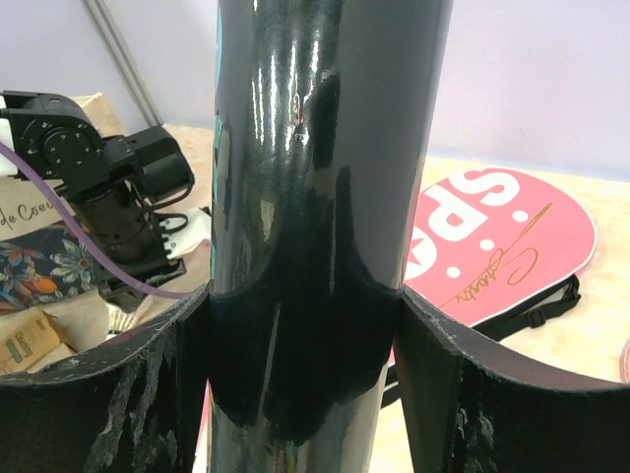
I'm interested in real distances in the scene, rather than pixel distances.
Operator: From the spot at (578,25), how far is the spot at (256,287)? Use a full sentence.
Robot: The actual distance between the spot at (578,25) and the spot at (256,287) is close to 0.598 m.
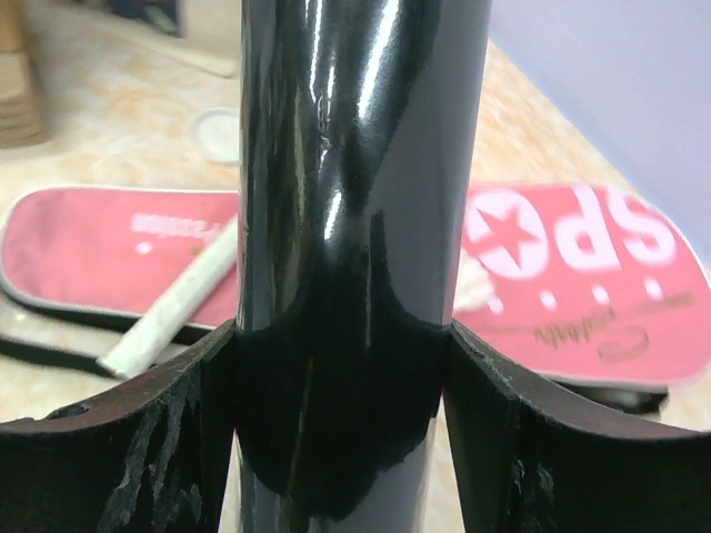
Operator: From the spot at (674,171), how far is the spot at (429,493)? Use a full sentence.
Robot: The actual distance between the spot at (674,171) and the spot at (429,493) is close to 0.497 m.
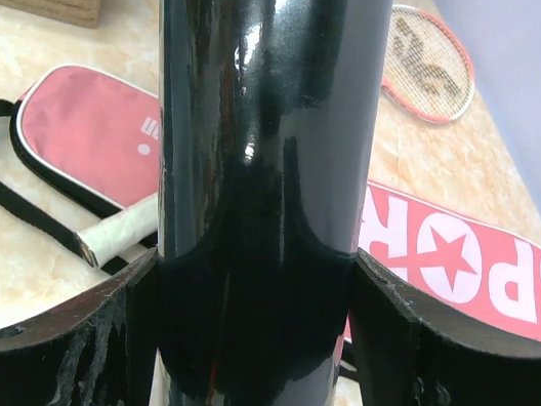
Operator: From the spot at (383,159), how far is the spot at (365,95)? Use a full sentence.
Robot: The actual distance between the spot at (383,159) and the spot at (365,95) is close to 0.401 m.
